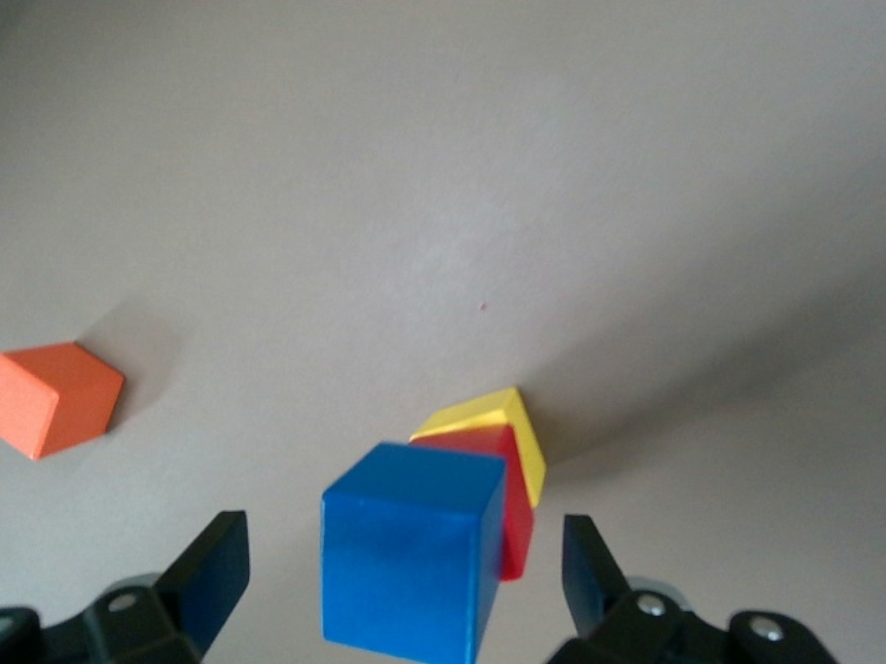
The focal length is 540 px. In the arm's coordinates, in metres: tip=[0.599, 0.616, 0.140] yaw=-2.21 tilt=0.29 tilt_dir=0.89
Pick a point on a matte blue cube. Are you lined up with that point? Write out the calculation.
Matte blue cube: at (411, 559)
Where the gripper would land: (411, 529)
Gap right in the image ~ 0.005 m
Gap up in the image ~ -0.001 m
Image right, in the arm's axes = (cos(yaw), sin(yaw)) = (cos(-2.21), sin(-2.21)) = (-0.597, -0.803)
Image up, in the arm's axes = (-sin(yaw), cos(yaw)) = (0.803, -0.597)
Move = gap right * image right + gap up * image up = 0.005 * (-0.597, -0.803) + (-0.001) * (0.803, -0.597) = (-0.004, -0.003) m
Goal = tip + move = (0.599, 0.616) + (-0.004, -0.003) = (0.595, 0.613) m
Distance to move = sqrt((-0.004)**2 + (-0.003)**2) = 0.005 m
Lined up (within 0.02 m)? 0.005 < 0.02, so yes
